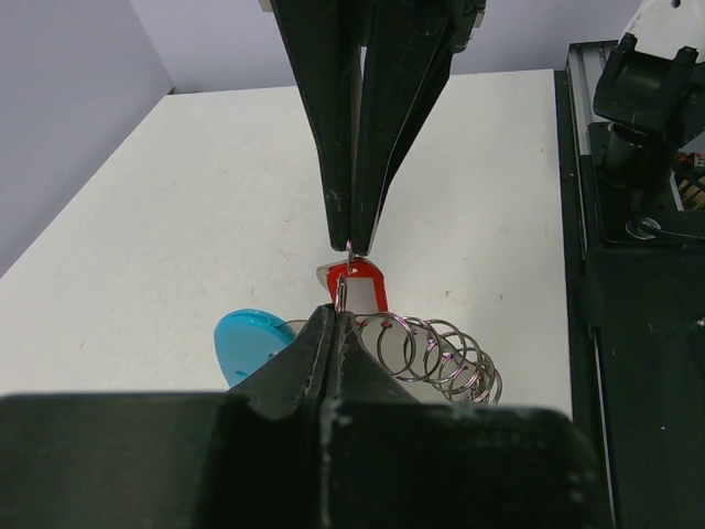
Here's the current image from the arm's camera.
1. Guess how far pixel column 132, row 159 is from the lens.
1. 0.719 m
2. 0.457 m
1. 0.719 m
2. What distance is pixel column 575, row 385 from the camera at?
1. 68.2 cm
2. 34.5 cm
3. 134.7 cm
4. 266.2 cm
2. 34.5 cm
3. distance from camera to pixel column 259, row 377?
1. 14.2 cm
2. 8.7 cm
2. 8.7 cm
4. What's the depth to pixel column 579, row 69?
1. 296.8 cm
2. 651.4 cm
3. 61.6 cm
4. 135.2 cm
3. 61.6 cm
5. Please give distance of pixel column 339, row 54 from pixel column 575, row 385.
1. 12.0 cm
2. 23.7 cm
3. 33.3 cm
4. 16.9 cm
3. 33.3 cm
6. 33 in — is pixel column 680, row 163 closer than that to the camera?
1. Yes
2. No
1. Yes
